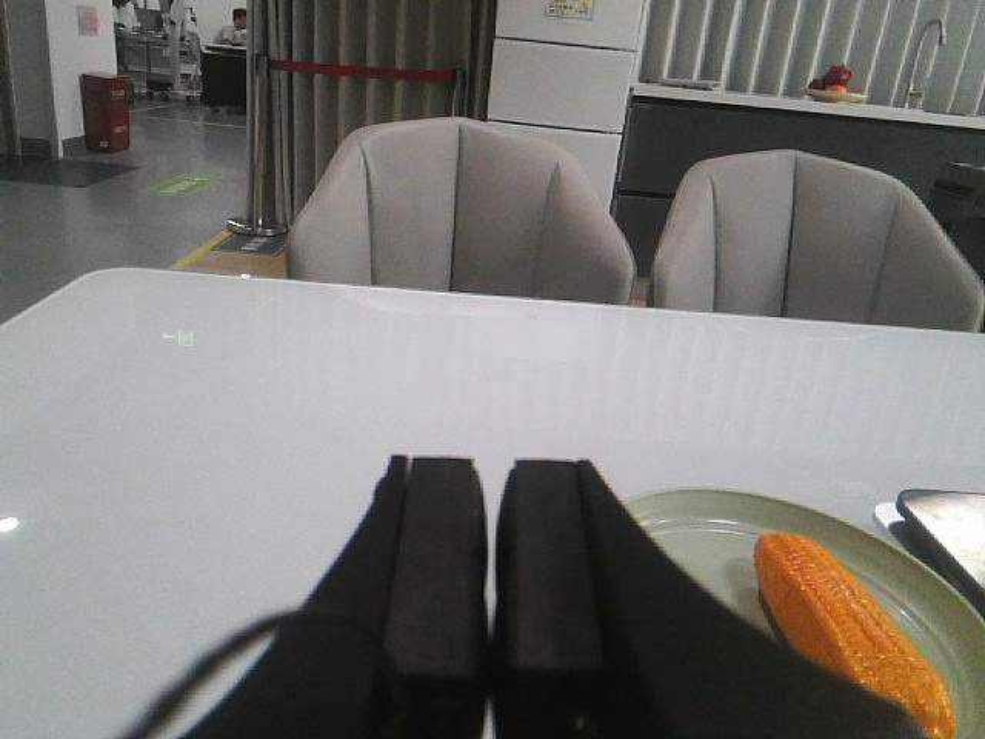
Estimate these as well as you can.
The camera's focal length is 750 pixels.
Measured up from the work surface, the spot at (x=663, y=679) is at 219 mm.
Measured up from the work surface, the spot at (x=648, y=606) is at 218 mm.
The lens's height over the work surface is 267 mm.
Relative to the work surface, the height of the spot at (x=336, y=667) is 215 mm.
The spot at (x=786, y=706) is 220 mm above the work surface.
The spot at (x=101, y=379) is 0 mm above the work surface.
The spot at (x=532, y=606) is 212 mm above the work surface.
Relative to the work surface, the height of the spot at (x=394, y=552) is 213 mm.
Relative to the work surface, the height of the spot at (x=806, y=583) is 45 mm.
